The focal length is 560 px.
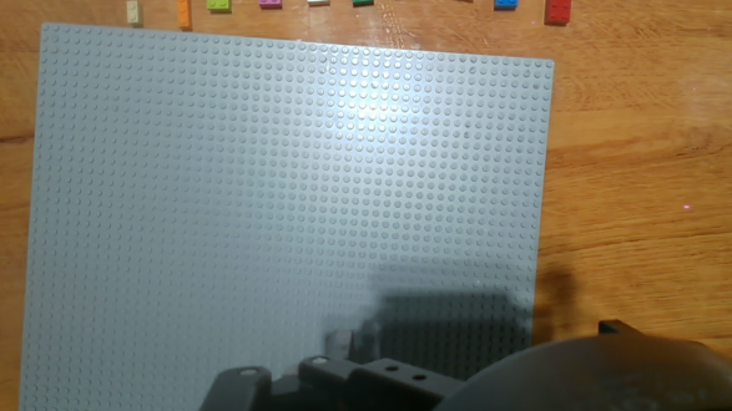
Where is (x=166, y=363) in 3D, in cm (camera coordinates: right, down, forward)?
(-15.1, 11.9, 43.2)

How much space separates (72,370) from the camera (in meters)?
0.434

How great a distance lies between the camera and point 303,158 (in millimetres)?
425

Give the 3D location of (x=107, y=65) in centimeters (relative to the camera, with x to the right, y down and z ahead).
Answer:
(-19.2, -10.5, 42.5)

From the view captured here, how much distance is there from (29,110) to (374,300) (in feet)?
0.974

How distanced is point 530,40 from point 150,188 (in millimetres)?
306

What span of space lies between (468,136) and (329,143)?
0.104 metres

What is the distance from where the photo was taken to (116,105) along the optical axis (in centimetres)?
42.6

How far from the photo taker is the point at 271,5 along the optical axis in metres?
0.415

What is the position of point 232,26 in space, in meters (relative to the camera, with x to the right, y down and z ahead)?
(-0.100, -0.134, 0.424)

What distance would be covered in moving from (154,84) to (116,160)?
0.063m

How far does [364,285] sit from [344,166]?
0.092 m

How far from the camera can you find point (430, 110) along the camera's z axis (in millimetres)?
421

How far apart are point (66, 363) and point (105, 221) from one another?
113mm

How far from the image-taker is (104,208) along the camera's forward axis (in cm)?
42.8

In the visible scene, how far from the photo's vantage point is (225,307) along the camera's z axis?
16.92 inches

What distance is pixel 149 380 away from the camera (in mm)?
433

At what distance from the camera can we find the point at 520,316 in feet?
1.397
